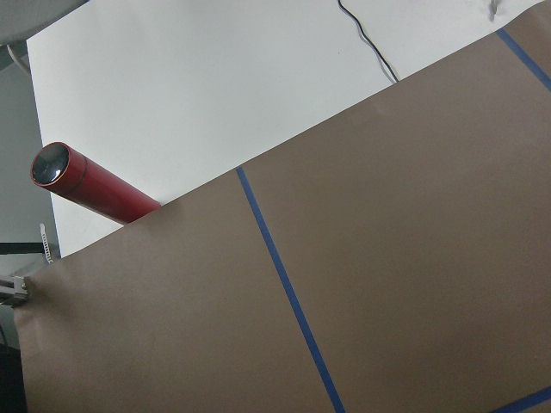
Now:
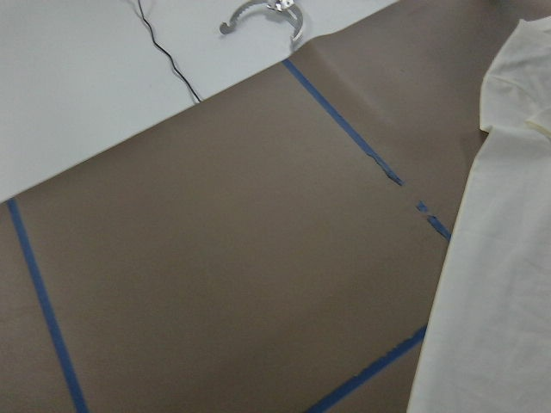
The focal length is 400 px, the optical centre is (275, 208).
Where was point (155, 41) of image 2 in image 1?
[341, 4]
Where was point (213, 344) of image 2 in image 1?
[424, 317]
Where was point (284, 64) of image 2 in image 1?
[499, 35]
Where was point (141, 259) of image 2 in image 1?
[353, 231]
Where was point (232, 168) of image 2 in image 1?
[441, 148]
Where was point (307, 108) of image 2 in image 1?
[526, 87]
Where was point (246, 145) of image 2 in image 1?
[456, 126]
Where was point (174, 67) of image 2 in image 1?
[361, 31]
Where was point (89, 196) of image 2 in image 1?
[303, 168]
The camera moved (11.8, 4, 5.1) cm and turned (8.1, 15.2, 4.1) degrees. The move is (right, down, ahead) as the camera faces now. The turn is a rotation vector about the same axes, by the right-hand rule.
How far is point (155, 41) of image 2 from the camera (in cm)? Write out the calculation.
In image 1: (341, 4)
Lens distortion: small
Without the rotation = (341, 4) rotated by (-8.1, -15.2, -4.1) degrees = (221, 71)
Shift in x = 221 - 155 = 66 px
Pixels from centre = 221 - 275 = -54 px
Depth = (focal length * move right - pixels from centre * move ahead) / shift = (400 * 11.8 - (-54) * 5.1) / 66 = (4720 - (-275.4)) / 66 = 4995.4 / 66 = 75.7 cm
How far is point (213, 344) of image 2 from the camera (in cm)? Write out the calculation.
In image 1: (424, 317)
Lens distortion: small
Without the rotation = (424, 317) rotated by (-8.1, -15.2, -4.1) degrees = (325, 364)
Shift in x = 325 - 213 = 112 px
Pixels from centre = 325 - 275 = 50 px
Depth = (focal length * move right - pixels from centre * move ahead) / shift = (400 * 11.8 - 50 * 5.1) / 112 = (4720 - 255) / 112 = 4465 / 112 = 39.9 cm
